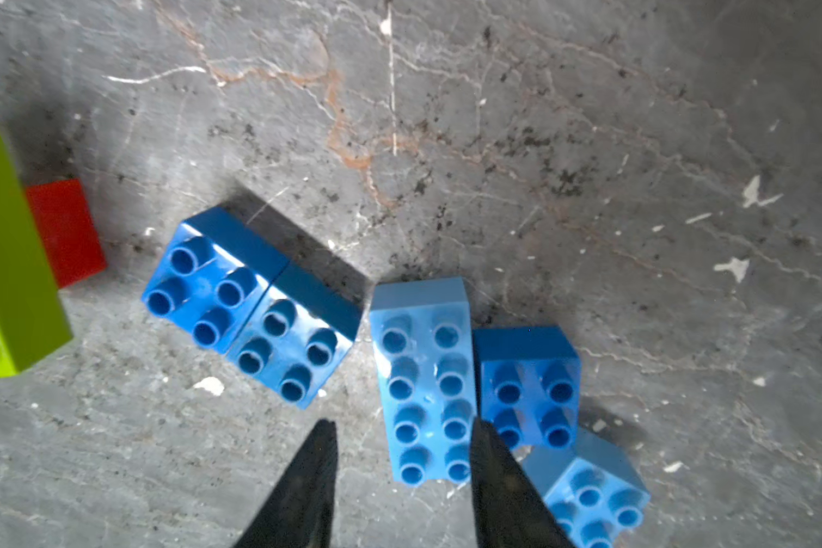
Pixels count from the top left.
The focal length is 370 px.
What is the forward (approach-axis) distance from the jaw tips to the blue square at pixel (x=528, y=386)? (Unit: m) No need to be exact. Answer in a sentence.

In the pointing direction, the distance still to close between the jaws and the blue square at pixel (x=528, y=386) is 0.02 meters.

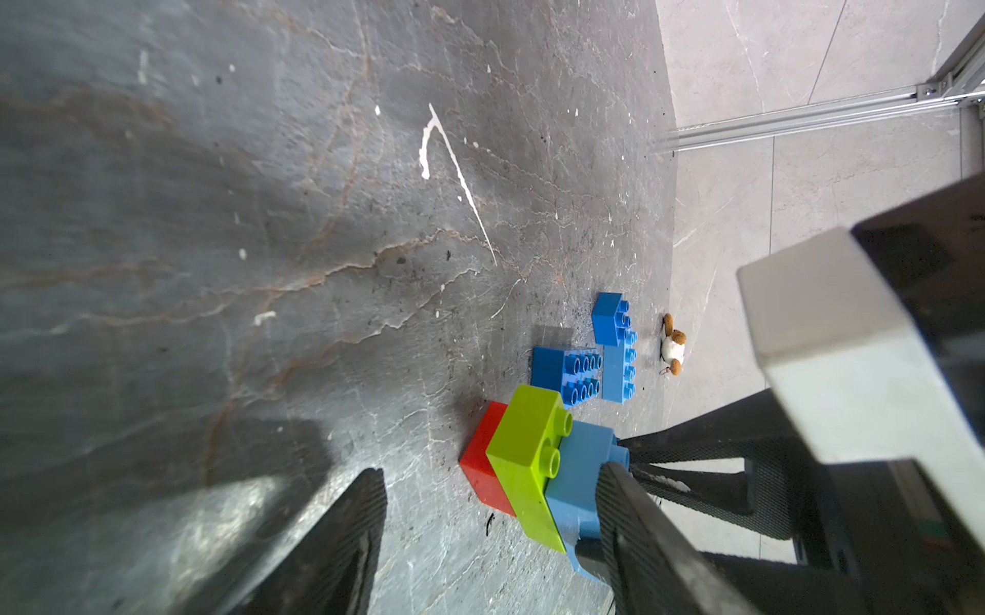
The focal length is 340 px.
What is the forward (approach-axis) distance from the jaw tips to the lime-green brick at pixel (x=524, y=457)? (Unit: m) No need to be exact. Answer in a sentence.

In the pointing direction, the distance still to close between the jaws and the lime-green brick at pixel (x=524, y=457) is 0.02 meters.

